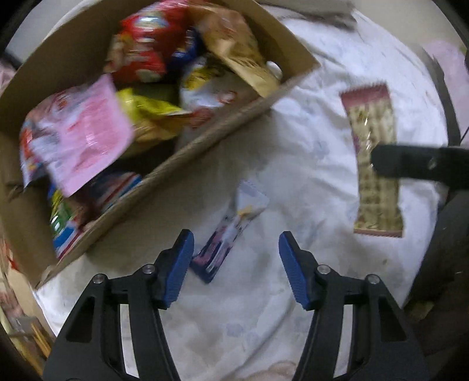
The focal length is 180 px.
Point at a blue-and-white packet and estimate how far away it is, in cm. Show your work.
Location: (231, 231)
Edge pixels: (194, 273), (258, 187)
Size in the image = √((258 - 194)² + (273 - 187)²) = 107 px
Actual size ≈ 9.2 cm
Depth = focal length × actual size / size in the image = 180 × 9.2 / 107 = 15.5 cm
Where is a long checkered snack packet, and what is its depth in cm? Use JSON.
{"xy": [379, 205], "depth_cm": 8.4}
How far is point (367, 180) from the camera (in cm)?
8.8
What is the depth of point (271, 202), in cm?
15.6
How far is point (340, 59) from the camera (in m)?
0.20
